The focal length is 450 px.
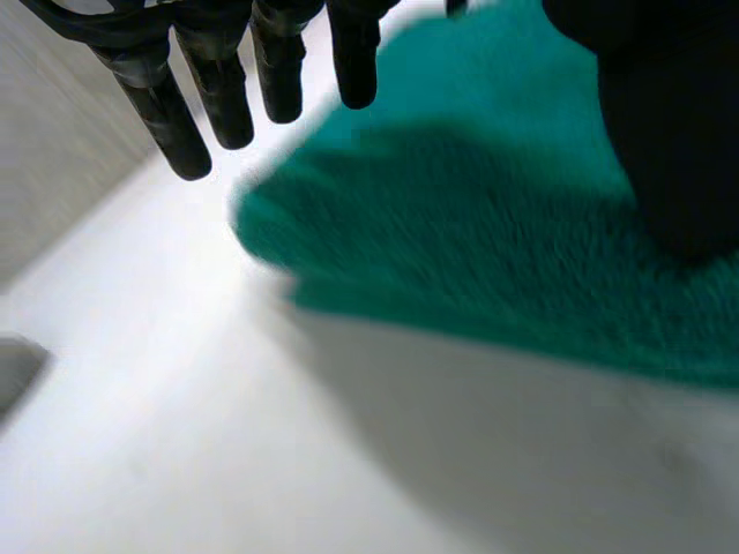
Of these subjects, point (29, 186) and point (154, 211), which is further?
point (29, 186)

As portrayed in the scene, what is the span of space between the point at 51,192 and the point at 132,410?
500 mm

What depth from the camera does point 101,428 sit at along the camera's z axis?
21.1cm

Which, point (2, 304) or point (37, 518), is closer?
point (37, 518)

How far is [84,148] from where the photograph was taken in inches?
22.89

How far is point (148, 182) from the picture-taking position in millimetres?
451

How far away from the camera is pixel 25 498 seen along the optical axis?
0.204 metres

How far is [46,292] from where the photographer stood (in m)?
0.394

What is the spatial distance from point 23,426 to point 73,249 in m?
0.242

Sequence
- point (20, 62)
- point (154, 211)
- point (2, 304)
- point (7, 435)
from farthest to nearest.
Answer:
point (20, 62) > point (2, 304) > point (154, 211) > point (7, 435)

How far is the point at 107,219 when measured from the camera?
44.4 centimetres

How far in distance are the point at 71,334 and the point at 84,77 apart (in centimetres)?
42.2

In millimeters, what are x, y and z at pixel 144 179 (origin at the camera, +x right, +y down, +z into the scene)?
(-235, -106, 470)

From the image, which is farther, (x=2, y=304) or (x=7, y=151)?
(x=7, y=151)

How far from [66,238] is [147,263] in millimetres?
255

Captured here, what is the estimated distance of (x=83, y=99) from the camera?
0.566m

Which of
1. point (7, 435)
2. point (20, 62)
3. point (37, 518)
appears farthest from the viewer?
point (20, 62)

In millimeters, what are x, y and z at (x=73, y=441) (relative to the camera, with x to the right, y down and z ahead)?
(-143, 77, 215)

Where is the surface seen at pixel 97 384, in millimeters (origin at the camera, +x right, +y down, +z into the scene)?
(-144, 55, 238)

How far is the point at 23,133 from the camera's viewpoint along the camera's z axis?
541 millimetres

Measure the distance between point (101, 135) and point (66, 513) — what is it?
54.5 cm

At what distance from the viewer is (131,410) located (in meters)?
0.210

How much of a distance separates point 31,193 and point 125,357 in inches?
18.01
